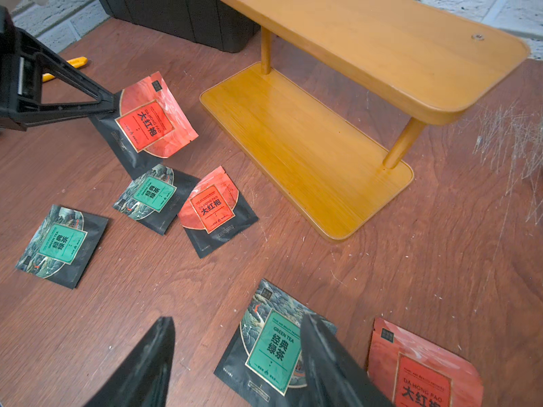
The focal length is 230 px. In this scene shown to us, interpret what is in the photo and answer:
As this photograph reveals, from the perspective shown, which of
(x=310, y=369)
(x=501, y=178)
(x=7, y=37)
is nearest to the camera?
(x=310, y=369)

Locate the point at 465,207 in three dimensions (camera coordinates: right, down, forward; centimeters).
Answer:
(21.4, 0.3, 29.4)

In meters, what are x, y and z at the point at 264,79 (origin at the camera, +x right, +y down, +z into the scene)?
(-0.014, -0.191, 0.377)

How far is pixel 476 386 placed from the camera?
21.6 cm

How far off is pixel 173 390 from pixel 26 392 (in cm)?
13.9

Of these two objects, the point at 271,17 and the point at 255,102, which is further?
the point at 255,102

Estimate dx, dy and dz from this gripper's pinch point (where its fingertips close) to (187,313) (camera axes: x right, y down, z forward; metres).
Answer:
(-0.072, 0.054, 0.127)

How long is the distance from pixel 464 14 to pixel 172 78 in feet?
1.613

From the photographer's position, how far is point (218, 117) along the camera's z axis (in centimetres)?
33.3

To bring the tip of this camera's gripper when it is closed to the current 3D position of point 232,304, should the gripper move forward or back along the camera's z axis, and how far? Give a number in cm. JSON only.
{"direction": "forward", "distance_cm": 13.5}

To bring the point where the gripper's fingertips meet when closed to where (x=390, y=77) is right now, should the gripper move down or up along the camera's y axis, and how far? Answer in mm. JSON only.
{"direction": "up", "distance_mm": 128}

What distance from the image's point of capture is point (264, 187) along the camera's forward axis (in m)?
0.291

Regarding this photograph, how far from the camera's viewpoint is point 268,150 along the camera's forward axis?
12.07 inches

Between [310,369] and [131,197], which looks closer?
[310,369]

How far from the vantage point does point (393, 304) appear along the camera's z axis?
24.1cm

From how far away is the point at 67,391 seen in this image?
186mm

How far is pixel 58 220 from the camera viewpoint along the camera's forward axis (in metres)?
0.250

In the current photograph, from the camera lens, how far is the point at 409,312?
239 mm

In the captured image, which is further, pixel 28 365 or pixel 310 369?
pixel 28 365

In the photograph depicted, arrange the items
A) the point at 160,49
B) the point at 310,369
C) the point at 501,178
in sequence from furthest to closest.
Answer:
the point at 160,49 > the point at 501,178 > the point at 310,369

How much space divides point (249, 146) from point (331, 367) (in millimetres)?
265

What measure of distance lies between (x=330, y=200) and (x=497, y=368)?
0.612 feet

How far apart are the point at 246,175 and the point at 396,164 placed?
179 millimetres

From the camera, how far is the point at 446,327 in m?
0.236

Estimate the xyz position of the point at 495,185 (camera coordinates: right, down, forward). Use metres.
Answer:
(0.257, -0.020, 0.309)

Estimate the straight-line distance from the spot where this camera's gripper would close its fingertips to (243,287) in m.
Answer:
0.147

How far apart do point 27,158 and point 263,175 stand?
364 mm
